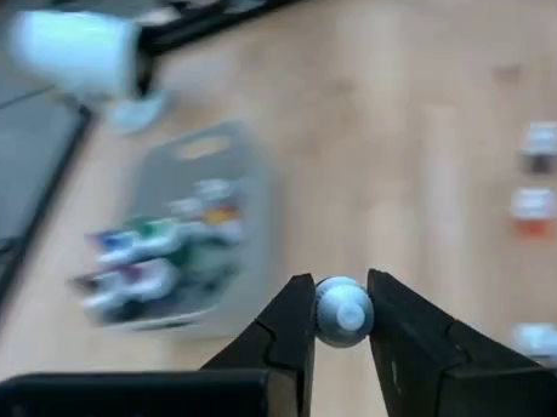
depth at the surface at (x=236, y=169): 45.3 cm
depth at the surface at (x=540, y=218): 28.6 cm
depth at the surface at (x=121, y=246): 33.1 cm
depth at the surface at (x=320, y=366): 30.4 cm
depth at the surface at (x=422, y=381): 6.4 cm
